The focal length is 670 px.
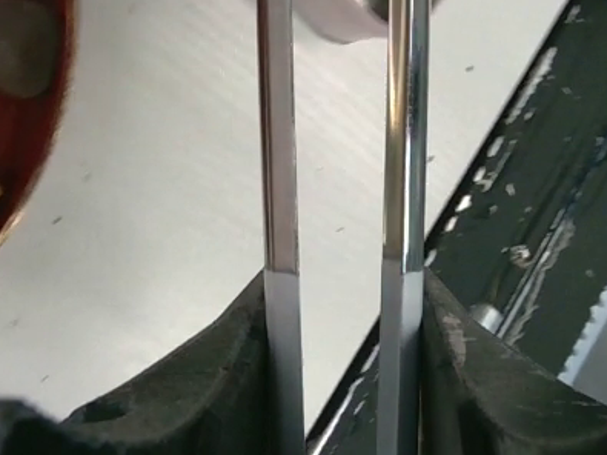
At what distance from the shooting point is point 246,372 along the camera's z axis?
0.292ft

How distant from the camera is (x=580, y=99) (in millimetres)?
346

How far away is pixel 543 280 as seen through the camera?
0.358 m

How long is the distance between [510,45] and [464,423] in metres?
0.299

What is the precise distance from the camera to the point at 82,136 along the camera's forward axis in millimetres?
270

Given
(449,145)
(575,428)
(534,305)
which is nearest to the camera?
(575,428)

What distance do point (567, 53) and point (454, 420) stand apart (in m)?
0.316

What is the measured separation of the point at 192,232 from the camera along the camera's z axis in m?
0.293

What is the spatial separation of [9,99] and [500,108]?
0.736 ft

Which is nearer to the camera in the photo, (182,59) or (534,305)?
(182,59)

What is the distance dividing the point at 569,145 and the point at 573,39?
0.186 ft

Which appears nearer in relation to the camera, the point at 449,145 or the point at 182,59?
the point at 182,59

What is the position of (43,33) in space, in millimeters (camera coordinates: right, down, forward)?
(-92, -69, 239)

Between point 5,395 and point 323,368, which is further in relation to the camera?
point 323,368

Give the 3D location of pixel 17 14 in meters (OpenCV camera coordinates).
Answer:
(-0.099, -0.074, 0.235)

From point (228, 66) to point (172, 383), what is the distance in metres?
0.218

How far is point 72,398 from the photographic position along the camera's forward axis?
0.949 feet

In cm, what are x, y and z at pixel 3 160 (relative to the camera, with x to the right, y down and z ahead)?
(-11.2, -2.6, 25.8)

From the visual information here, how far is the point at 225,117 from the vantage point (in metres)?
0.287

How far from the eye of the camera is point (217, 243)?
0.974 feet

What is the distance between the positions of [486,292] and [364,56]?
141mm

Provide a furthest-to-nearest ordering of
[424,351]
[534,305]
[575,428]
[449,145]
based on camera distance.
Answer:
1. [534,305]
2. [449,145]
3. [424,351]
4. [575,428]

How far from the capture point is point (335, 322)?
1.061 ft
